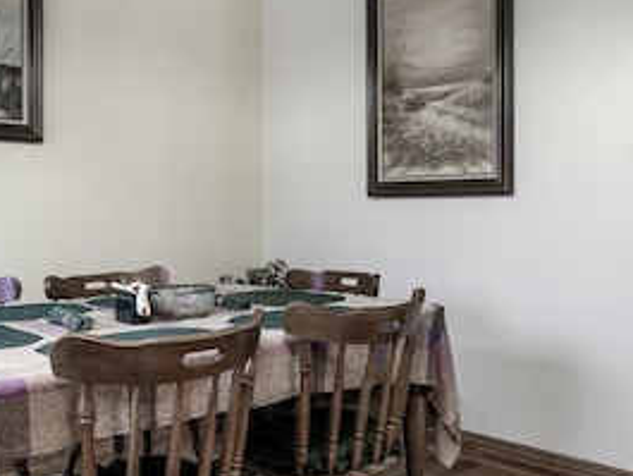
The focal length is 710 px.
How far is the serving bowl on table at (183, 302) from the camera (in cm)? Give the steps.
Edges: (150, 302), (216, 301)
Actual size ≈ 20.5 cm
Size in the image = √((216 - 150)² + (302 - 301)²) = 66 px
Depth = focal length × actual size / size in the image = 710 × 20.5 / 66 = 220.5 cm
